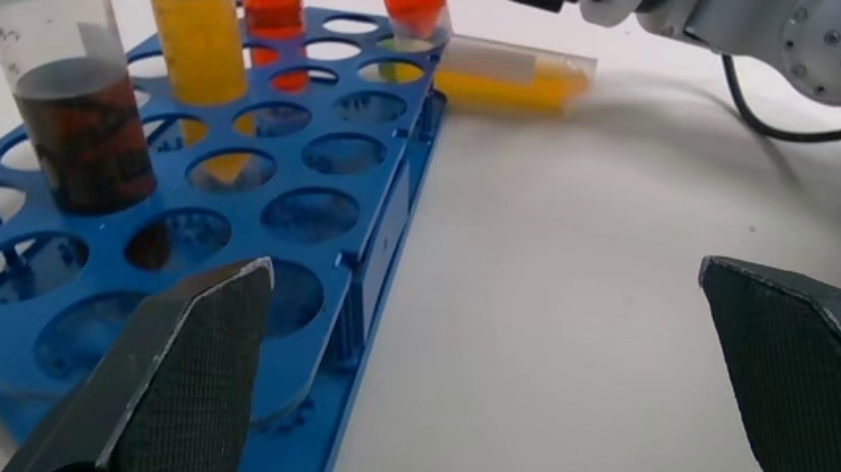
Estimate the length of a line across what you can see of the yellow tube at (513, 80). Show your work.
True size: about 3.6 cm
Opposite edges: (509, 111), (519, 46)
Size in the image = sqrt((519 - 509)^2 + (111 - 46)^2) = 66 px
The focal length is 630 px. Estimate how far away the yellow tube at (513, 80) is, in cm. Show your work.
Depth = focal length * true size / size in the image = 630 * 3.6 / 66 = 34.4 cm
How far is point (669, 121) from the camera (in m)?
0.335
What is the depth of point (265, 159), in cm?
21.0
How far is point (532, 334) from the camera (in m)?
0.207
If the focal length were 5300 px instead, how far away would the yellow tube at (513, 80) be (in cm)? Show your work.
Depth = focal length * true size / size in the image = 5300 * 3.6 / 66 = 289.1 cm
